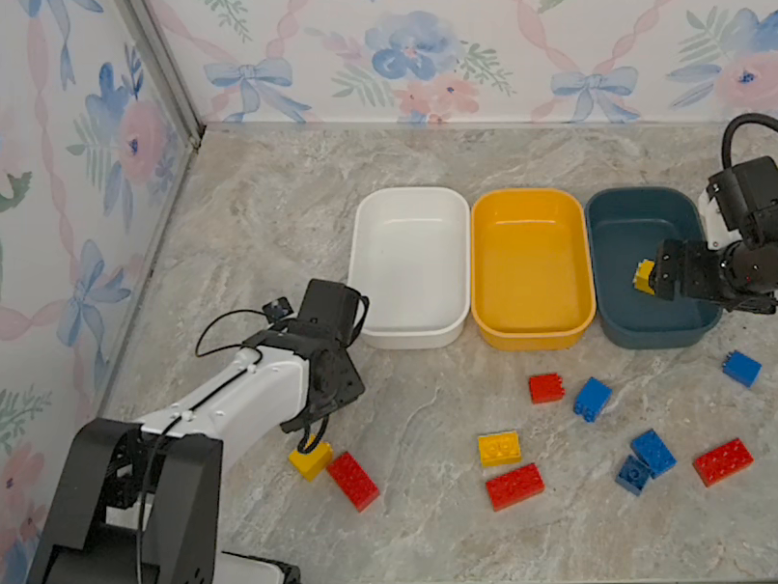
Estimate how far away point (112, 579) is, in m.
0.432
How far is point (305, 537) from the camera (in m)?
0.823
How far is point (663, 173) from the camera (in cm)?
117.4
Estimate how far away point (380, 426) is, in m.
0.904
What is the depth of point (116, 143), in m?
1.039
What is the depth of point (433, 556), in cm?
81.0
